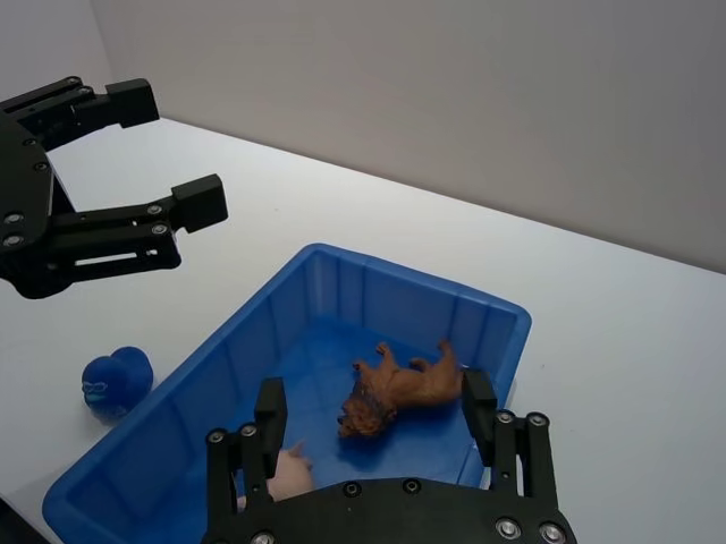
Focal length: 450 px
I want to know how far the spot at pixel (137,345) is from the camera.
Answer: 0.370 meters.
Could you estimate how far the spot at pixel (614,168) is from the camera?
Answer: 0.462 meters.
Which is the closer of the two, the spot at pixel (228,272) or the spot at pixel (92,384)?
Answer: The spot at pixel (92,384).
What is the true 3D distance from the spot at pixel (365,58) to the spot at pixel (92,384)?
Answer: 0.453 meters.
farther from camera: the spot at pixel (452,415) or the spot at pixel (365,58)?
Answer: The spot at pixel (365,58).
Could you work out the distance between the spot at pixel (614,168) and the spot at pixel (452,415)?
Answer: 0.325 meters.
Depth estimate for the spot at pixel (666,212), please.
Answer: 0.458 meters.
